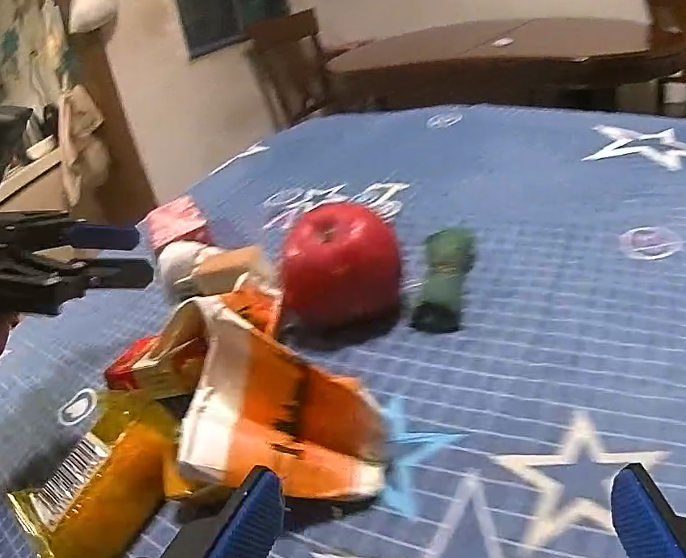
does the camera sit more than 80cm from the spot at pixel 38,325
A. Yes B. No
B. No
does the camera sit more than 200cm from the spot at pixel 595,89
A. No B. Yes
A. No
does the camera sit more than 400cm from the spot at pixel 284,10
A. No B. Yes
A. No
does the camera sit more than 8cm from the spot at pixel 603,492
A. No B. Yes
B. Yes
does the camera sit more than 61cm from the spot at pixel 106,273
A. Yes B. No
B. No
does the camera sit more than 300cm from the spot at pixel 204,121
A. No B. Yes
A. No
